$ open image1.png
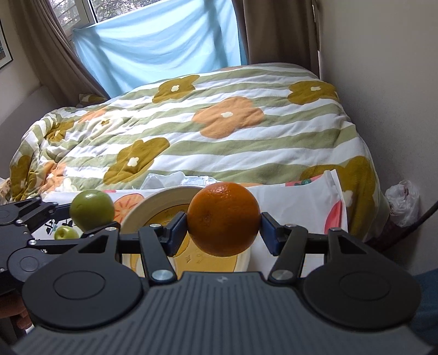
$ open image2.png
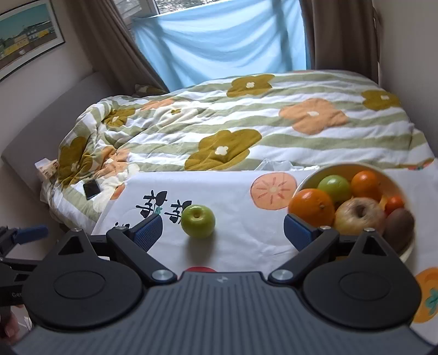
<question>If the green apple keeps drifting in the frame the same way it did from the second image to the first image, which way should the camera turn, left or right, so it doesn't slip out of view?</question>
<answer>Left</answer>
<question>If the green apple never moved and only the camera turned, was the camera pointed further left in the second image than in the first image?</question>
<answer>Yes</answer>
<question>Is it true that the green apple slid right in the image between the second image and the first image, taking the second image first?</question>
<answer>No</answer>
